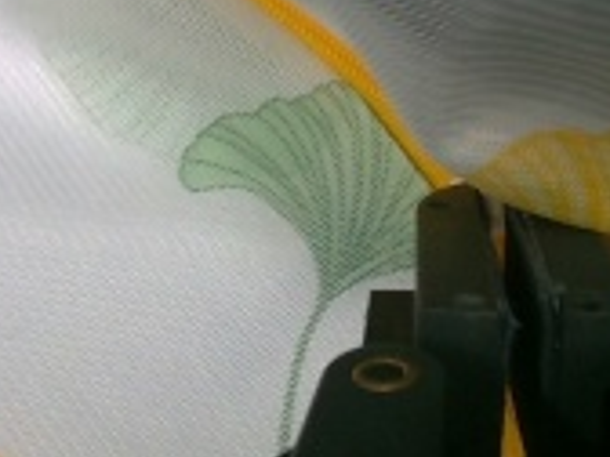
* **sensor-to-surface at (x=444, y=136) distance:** 93 millimeters
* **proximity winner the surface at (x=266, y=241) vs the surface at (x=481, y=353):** the surface at (x=481, y=353)
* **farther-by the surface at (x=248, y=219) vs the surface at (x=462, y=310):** 52 millimeters
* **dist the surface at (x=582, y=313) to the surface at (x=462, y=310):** 11 millimeters
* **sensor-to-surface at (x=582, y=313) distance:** 70 millimeters
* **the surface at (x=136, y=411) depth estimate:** 127 millimeters
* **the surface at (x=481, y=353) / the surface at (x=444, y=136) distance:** 31 millimeters
